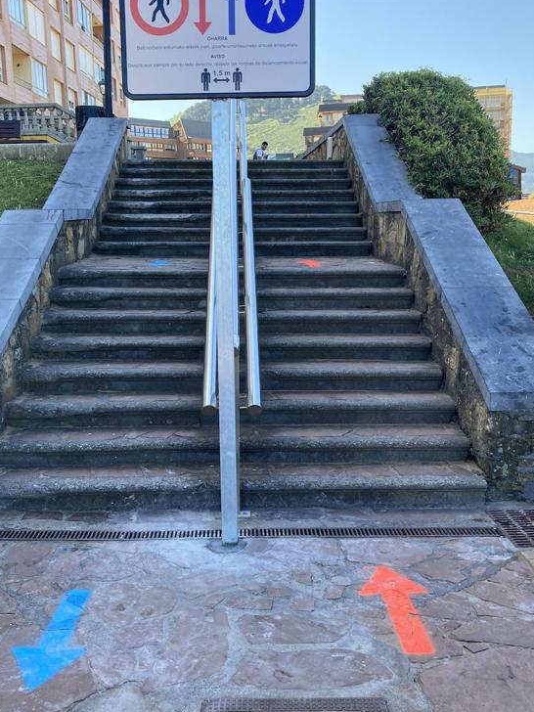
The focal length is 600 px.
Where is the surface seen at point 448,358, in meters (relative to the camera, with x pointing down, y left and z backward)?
(0.02, -1.39, -4.63)

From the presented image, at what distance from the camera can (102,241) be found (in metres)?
6.75

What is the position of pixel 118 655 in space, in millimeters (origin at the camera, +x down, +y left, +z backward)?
(1260, 624, -2545)

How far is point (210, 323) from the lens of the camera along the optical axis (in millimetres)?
3777

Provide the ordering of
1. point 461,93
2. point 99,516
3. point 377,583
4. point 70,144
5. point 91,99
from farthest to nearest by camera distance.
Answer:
point 91,99 → point 70,144 → point 461,93 → point 99,516 → point 377,583

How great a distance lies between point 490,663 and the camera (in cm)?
253

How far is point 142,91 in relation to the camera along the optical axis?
307cm

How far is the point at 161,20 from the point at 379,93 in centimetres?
533

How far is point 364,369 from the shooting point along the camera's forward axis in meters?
4.80

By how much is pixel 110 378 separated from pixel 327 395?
169 centimetres

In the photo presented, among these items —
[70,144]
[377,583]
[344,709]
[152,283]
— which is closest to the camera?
[344,709]

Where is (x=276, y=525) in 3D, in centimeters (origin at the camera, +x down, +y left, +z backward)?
(102, -5, -363)

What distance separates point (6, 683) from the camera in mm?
2394

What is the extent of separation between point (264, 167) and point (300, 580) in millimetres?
6700

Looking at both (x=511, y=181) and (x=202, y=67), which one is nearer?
(x=202, y=67)

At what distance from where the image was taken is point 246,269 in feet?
15.1

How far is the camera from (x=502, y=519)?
3729mm

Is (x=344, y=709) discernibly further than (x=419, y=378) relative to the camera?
No

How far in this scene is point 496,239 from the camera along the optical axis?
25.5 ft

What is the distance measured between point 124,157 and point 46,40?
3171 cm

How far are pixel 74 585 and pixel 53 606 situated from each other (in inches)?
7.1

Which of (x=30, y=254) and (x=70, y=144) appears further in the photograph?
(x=70, y=144)

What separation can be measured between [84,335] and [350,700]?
146 inches
